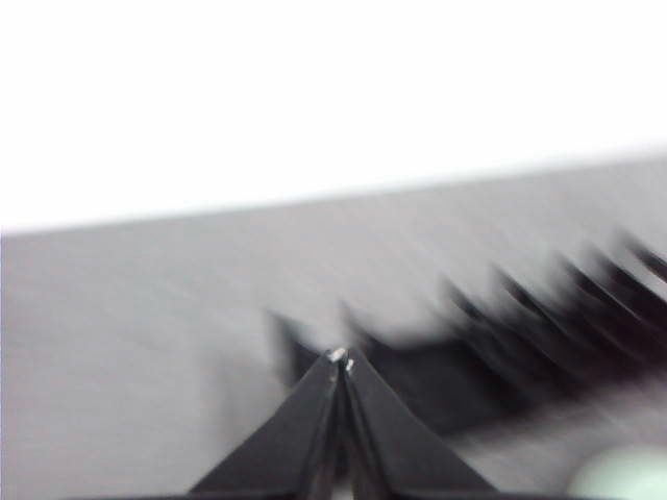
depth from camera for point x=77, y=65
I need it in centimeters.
That's 58.4 cm.

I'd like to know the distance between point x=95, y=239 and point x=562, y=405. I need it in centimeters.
I'd say 58.3 cm.

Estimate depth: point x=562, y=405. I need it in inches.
Its depth is about 16.4 in.

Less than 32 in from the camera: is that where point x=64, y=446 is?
yep

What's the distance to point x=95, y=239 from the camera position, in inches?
Somewhere near 24.9 in.

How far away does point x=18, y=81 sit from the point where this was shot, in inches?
Somewhere near 22.6 in.

